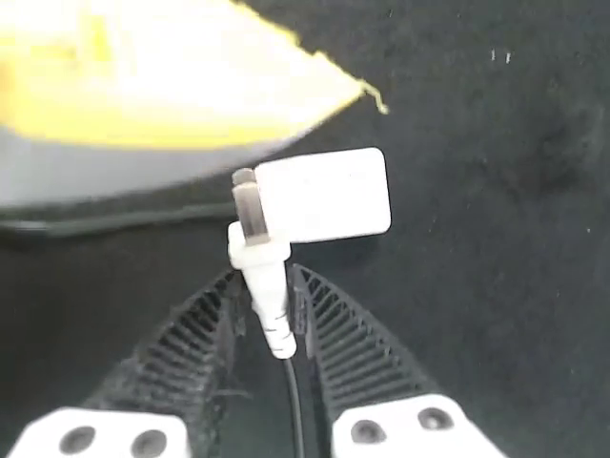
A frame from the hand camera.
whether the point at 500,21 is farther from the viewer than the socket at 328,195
yep
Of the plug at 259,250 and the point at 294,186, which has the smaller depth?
the plug at 259,250
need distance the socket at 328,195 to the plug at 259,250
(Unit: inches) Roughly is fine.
2 inches
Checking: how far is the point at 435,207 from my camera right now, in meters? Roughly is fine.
0.18 meters
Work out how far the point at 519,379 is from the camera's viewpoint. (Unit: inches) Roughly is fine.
7 inches
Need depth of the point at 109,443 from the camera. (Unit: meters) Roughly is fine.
0.07 meters
